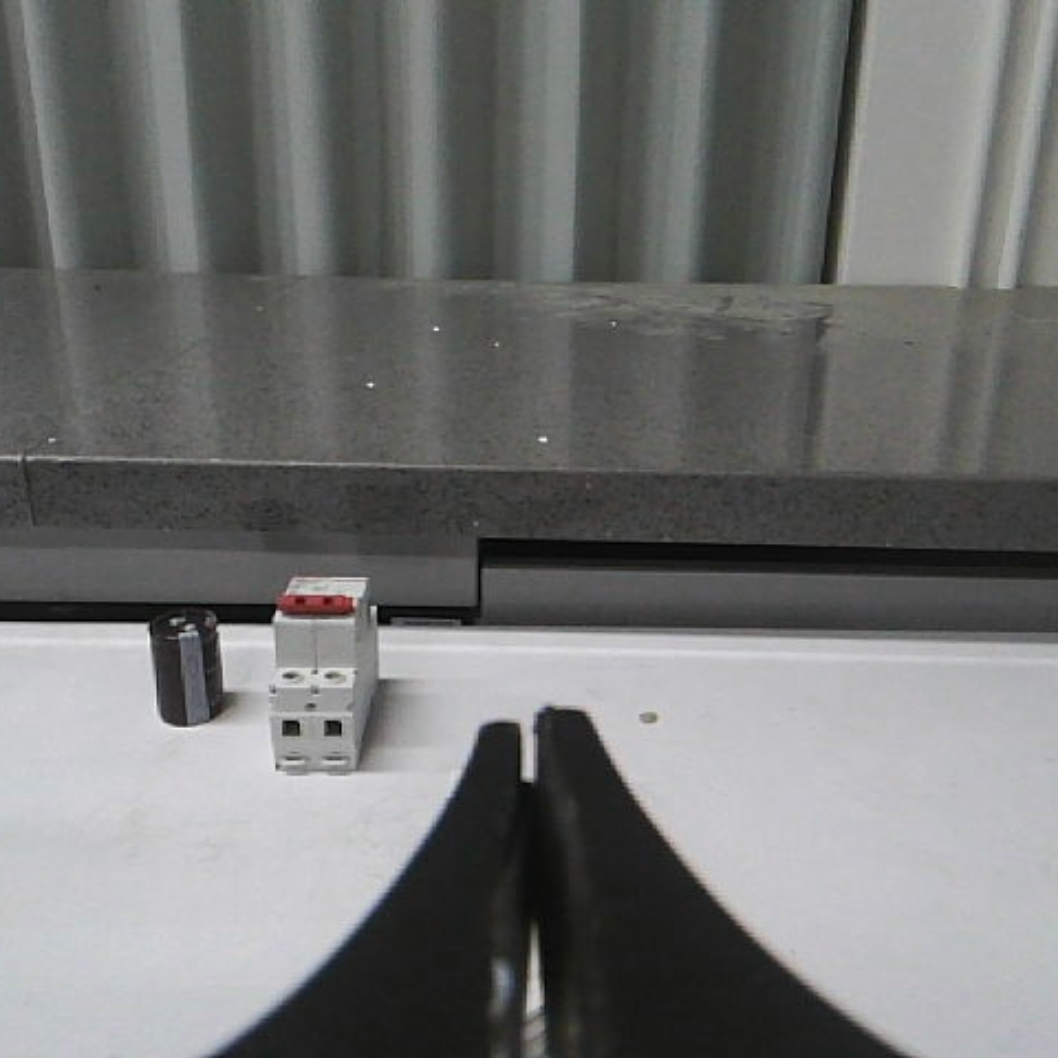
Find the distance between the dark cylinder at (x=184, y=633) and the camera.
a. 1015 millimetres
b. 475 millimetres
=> b
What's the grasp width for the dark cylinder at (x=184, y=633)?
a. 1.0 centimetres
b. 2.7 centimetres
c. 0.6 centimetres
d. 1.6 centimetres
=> b
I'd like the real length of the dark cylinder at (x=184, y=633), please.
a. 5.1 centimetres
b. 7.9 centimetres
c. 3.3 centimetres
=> a
